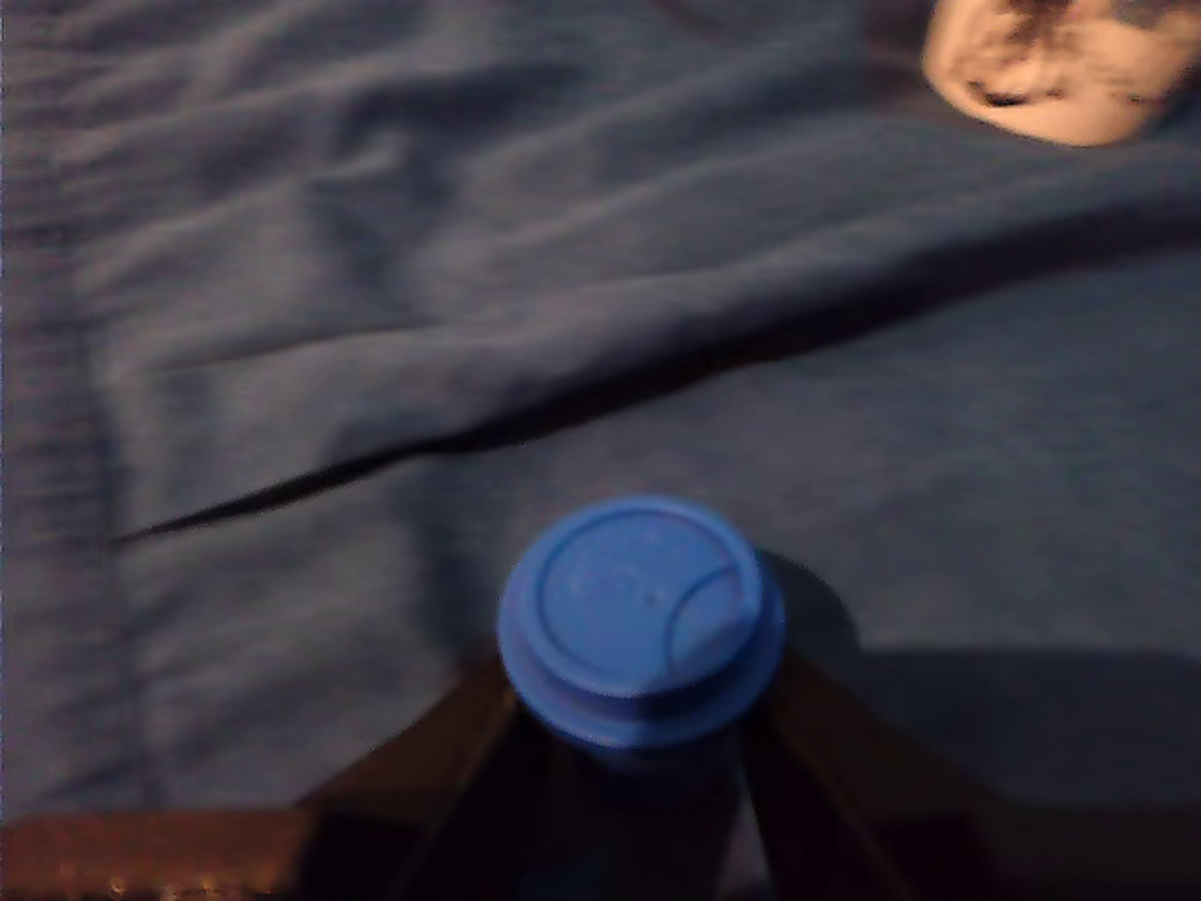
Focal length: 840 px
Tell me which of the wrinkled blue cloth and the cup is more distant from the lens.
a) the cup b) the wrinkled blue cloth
a)

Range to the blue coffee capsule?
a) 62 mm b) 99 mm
b)

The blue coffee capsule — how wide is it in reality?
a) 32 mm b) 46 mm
a)

